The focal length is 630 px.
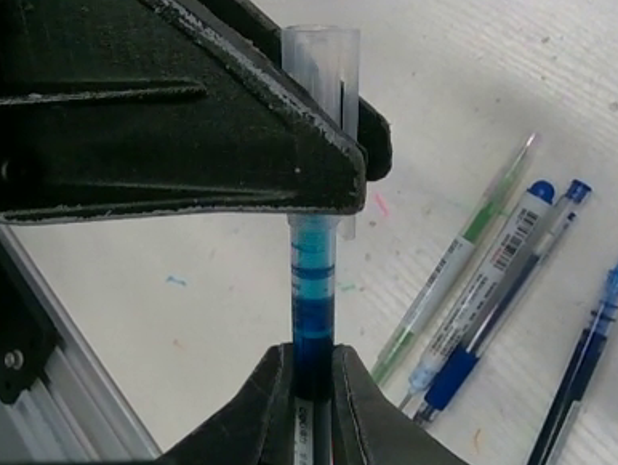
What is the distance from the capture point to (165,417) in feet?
1.205

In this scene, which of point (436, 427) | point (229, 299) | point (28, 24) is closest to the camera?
point (28, 24)

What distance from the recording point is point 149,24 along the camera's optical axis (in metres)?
0.113

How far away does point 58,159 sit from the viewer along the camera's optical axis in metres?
0.130

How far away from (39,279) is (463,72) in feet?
1.054

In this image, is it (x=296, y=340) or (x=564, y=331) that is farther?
(x=564, y=331)

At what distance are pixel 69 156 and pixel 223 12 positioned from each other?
0.140 ft

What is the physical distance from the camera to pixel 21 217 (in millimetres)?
127

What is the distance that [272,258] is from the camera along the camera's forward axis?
335 mm

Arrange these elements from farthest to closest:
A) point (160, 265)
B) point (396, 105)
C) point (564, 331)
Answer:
point (160, 265) → point (396, 105) → point (564, 331)

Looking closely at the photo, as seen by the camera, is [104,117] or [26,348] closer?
[104,117]

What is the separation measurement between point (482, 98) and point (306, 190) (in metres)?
0.186

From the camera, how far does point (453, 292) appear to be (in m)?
0.277

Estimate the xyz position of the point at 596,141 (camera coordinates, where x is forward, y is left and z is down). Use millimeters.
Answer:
(252, -116, -36)

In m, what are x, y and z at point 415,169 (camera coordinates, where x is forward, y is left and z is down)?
(0.294, -0.050, -0.029)

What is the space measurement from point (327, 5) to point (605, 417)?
0.772 ft

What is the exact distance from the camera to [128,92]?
4.65 inches

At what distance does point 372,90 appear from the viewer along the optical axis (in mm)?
311

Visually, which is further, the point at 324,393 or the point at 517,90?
the point at 517,90

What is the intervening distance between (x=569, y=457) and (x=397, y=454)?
0.647ft

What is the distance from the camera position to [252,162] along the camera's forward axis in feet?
0.393

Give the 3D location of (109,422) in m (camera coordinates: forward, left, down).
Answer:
(0.389, 0.124, 0.118)

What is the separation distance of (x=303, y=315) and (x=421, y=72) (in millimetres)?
196
